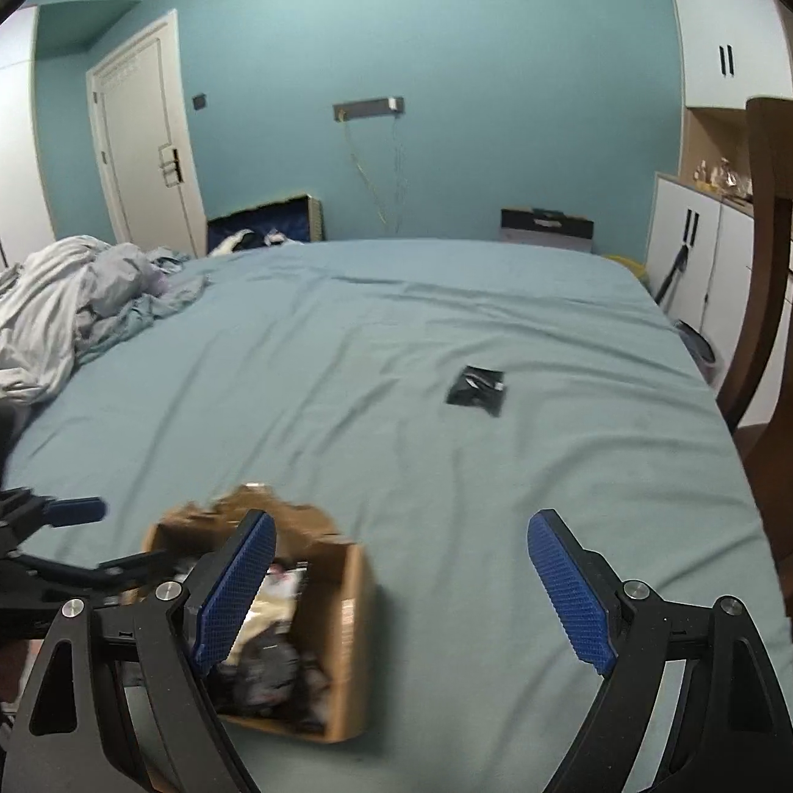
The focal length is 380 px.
Since the box @ (357, 610) won't move, the black packet must go to the left in the image to meet it.
the depth move for the black packet to reach the box @ (357, 610), relative to the camera, is closer
The vertical direction in the picture that takes the black packet to the box @ (357, 610) is down.
